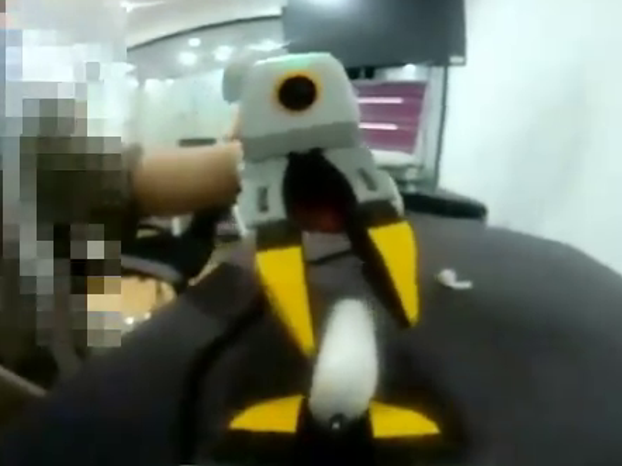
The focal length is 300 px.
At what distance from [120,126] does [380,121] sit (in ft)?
11.22

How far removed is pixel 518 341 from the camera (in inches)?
6.36

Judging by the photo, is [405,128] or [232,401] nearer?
[232,401]

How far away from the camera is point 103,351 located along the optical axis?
0.427 feet

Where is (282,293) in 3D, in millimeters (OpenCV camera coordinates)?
(-11, 23, 115)

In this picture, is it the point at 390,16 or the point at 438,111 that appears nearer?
the point at 390,16

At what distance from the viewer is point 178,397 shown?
0.359 feet

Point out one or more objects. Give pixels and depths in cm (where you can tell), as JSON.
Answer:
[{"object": "table", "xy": [560, 376], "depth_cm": 11.9}, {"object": "dark monitor", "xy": [377, 10], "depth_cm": 65.3}, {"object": "white wall", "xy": [588, 95]}]

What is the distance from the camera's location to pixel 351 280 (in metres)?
0.26

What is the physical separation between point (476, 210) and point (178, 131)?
302.1 centimetres

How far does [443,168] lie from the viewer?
218.8 cm

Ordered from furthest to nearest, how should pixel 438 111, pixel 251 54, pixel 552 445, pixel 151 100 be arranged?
pixel 151 100 → pixel 438 111 → pixel 251 54 → pixel 552 445

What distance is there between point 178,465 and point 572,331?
28.5cm

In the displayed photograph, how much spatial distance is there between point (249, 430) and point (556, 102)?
1.08 m

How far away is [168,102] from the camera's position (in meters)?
2.90

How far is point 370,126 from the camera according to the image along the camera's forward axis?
0.81 meters

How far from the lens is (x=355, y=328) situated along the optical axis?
10.8 cm

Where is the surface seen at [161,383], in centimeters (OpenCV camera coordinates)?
(-7.4, 6.9, 11.7)
